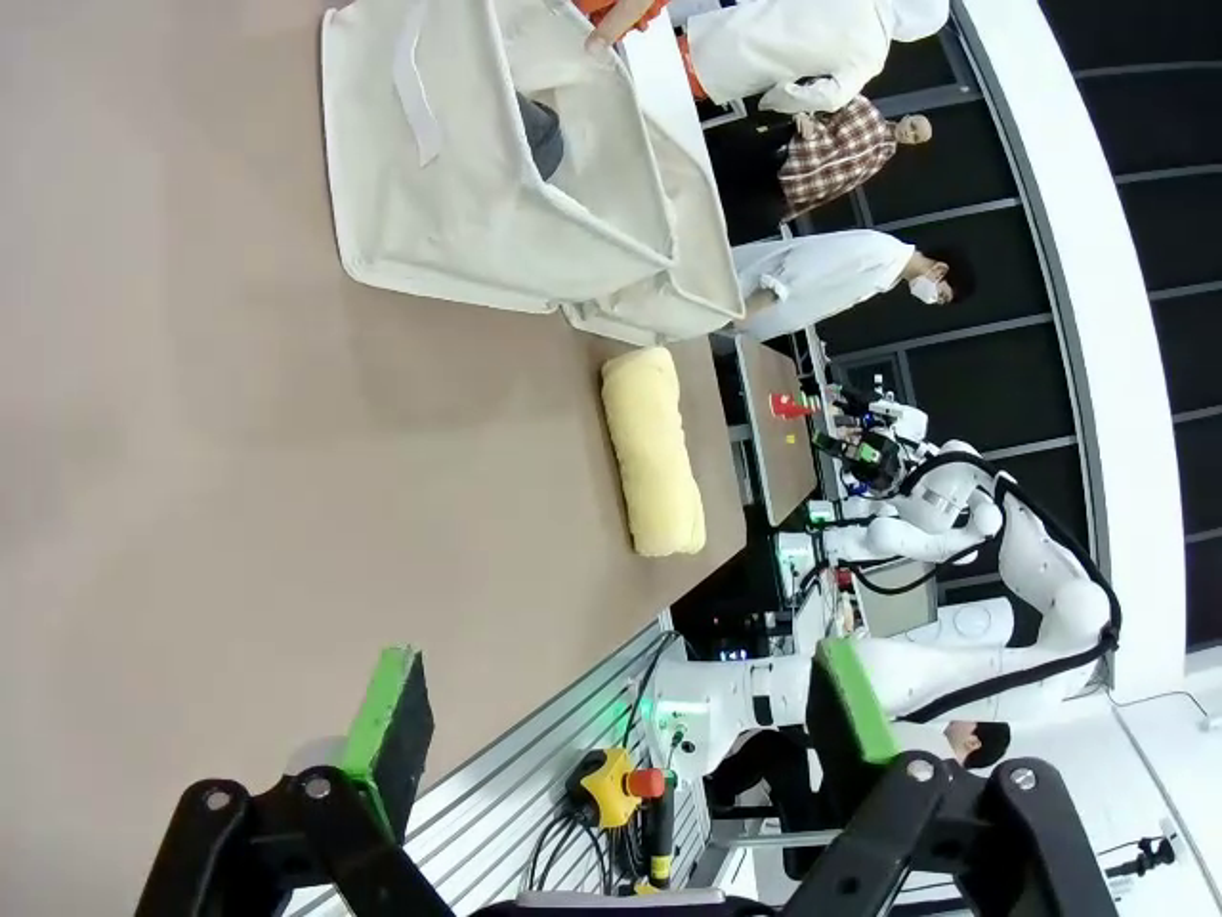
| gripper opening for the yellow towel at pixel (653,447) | 72 mm |
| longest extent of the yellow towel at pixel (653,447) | 209 mm |
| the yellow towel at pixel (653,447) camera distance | 689 mm |
